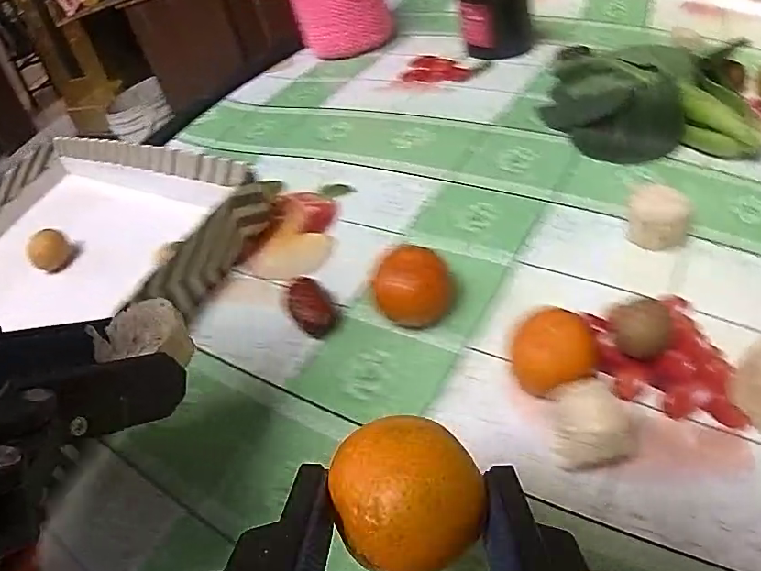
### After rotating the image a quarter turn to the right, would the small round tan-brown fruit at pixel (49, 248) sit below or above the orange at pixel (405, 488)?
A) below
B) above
B

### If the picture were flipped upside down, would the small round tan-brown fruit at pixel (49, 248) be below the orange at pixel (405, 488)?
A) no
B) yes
B

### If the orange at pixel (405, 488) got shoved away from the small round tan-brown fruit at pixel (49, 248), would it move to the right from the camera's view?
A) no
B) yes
B

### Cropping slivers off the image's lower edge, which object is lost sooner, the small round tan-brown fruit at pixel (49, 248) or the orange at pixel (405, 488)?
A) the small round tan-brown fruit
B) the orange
B

